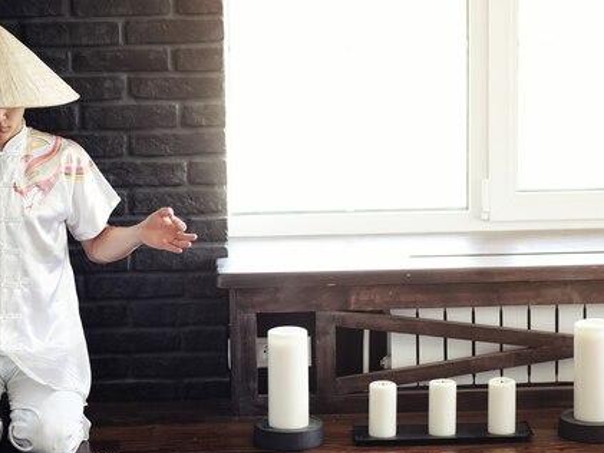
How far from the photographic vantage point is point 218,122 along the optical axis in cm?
398

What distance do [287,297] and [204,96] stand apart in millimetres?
639

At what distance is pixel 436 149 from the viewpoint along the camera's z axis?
4.42m

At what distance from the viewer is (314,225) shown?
440 cm

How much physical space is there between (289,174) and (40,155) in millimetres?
1000

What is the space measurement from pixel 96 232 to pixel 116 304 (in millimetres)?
394

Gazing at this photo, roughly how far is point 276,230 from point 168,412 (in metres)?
0.73

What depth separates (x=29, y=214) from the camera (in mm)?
3585

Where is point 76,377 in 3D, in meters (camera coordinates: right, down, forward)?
(-0.61, 0.41, 3.67)

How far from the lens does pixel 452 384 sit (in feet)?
12.1

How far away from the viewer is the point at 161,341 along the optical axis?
13.4 ft

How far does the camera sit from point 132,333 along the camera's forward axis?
13.3 feet

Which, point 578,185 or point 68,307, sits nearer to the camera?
point 68,307

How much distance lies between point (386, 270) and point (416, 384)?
1.34 ft

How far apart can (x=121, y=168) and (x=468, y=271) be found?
1.05m

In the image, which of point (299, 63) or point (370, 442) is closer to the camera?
point (370, 442)

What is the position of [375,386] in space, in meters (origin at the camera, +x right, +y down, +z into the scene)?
(0.20, 0.43, 3.69)

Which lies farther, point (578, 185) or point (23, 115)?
point (578, 185)

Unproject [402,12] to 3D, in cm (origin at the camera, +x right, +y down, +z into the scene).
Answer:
(32, -68, 433)

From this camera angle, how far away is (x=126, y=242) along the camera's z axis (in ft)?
12.1

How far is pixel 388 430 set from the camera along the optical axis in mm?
3687
